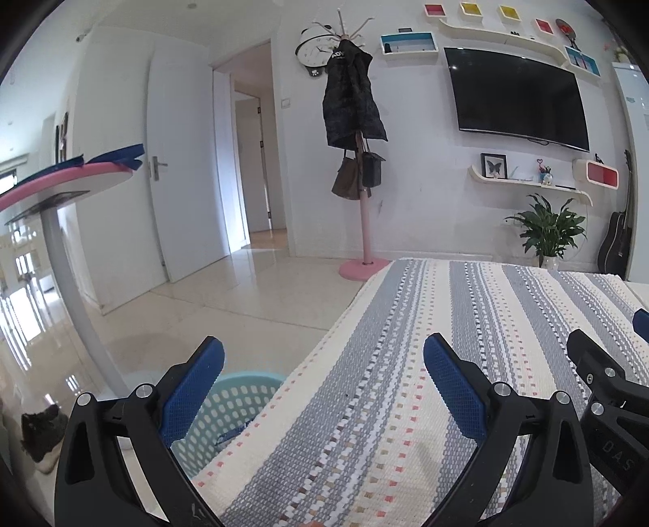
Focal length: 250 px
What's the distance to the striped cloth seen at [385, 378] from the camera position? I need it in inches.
8.8 in or so.
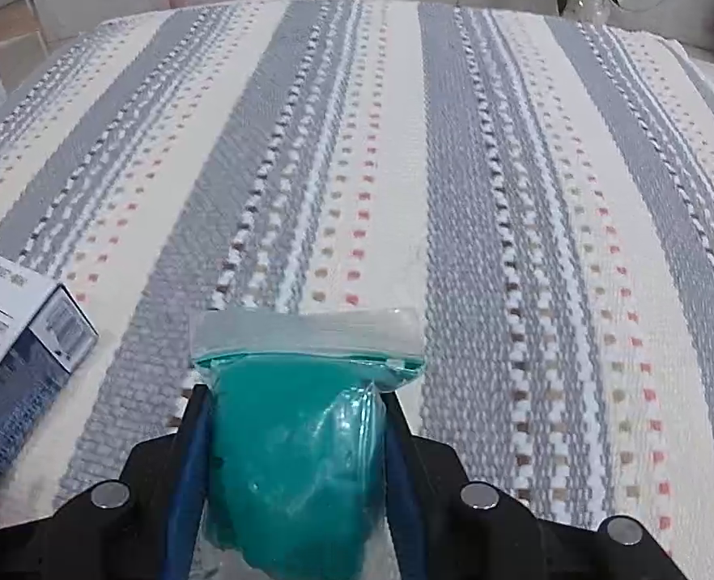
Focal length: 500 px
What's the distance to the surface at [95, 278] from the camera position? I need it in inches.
8.5 in or so.
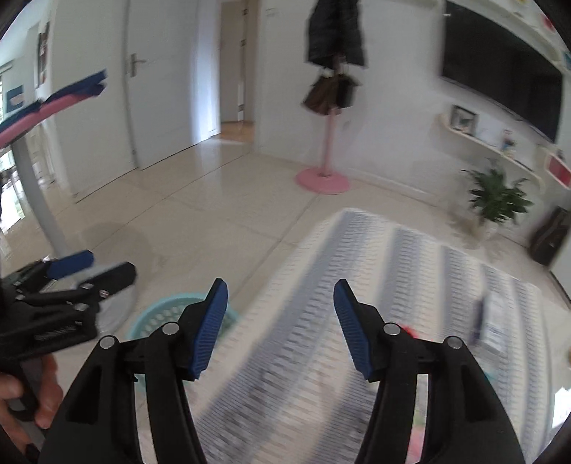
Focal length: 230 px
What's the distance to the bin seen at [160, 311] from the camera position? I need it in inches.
17.8 in or so.
